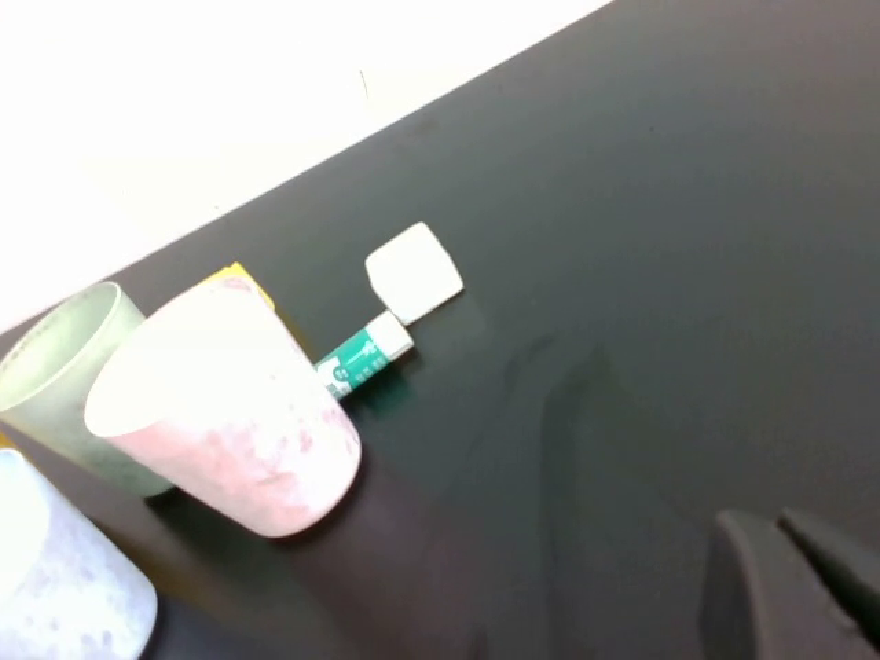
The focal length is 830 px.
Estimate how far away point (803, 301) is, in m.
0.249
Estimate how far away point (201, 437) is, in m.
0.252
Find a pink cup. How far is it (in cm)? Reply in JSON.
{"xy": [212, 398], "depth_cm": 24.7}
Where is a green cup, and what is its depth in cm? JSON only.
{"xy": [80, 326], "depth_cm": 37.6}
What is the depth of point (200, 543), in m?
0.322
